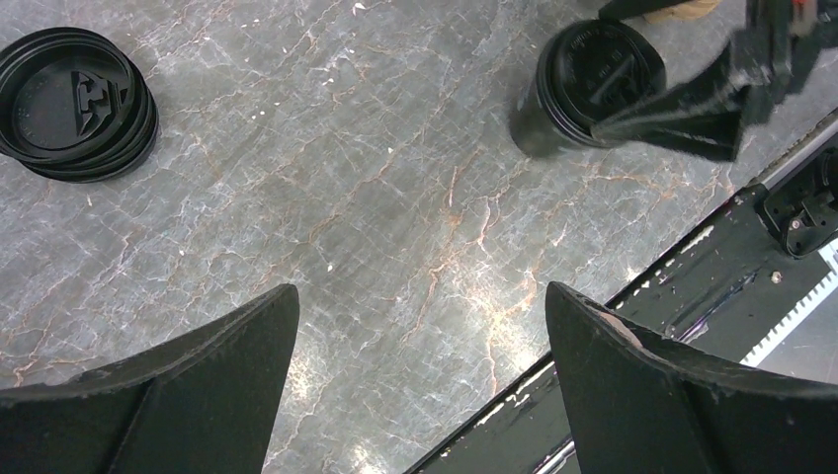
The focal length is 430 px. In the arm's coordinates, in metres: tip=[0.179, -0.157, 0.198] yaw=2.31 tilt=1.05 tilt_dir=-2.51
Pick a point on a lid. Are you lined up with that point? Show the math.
Lid: pixel (609, 73)
Going straight down, the gripper lands at: (377, 299)
Offset right in the image ≈ 0.143 m
Offset up in the image ≈ 0.147 m
Image right, in the arm's axes = (cos(yaw), sin(yaw)) = (cos(2.31), sin(2.31)) = (-0.674, 0.739)
Image up, in the arm's axes = (-sin(yaw), cos(yaw)) = (-0.739, -0.674)
Move = offset right · image right + offset up · image up = 0.143 · (-0.674, 0.739) + 0.147 · (-0.739, -0.674) = (-0.205, 0.007) m
Target = tip + move = (0.179, -0.157) + (-0.205, 0.007) = (-0.026, -0.150) m
Distance to move = √((-0.205)² + 0.007²) = 0.205 m
Lined up (within 0.02 m)? 0.205 ≥ 0.02, so no
